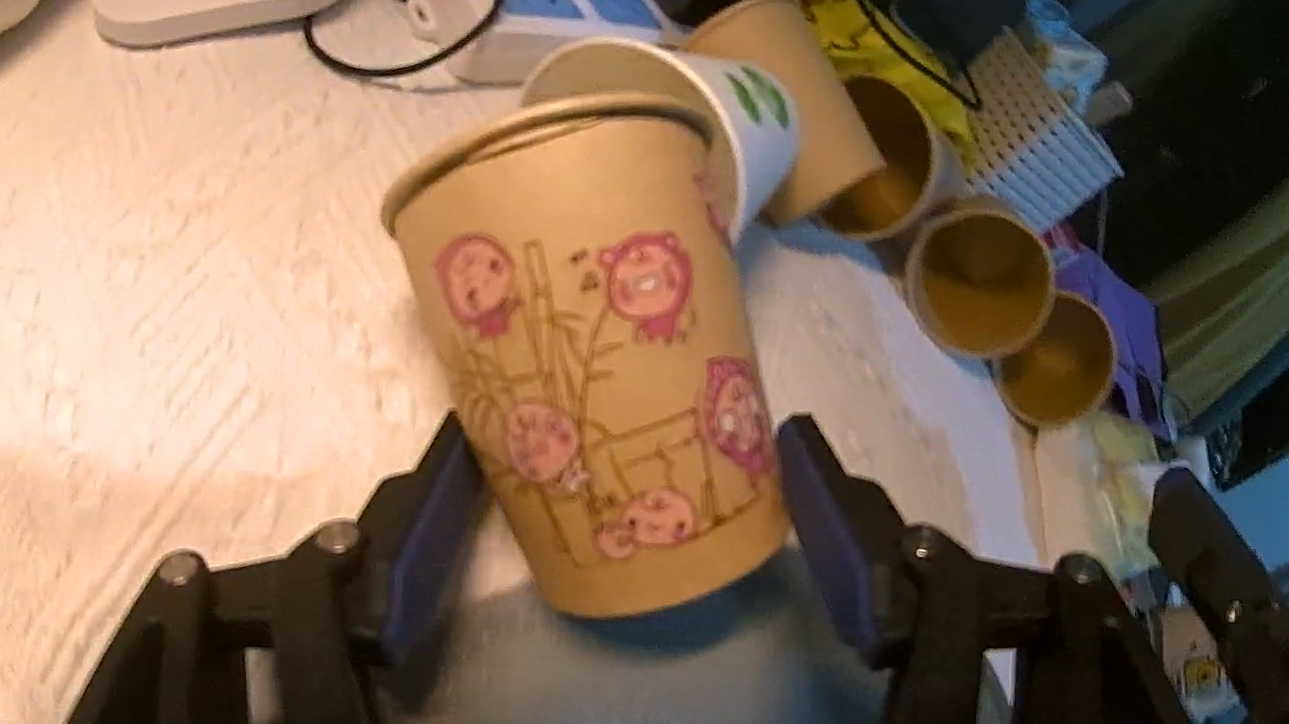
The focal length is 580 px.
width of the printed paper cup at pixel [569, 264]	0.055 metres.
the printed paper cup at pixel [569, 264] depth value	0.089 metres.
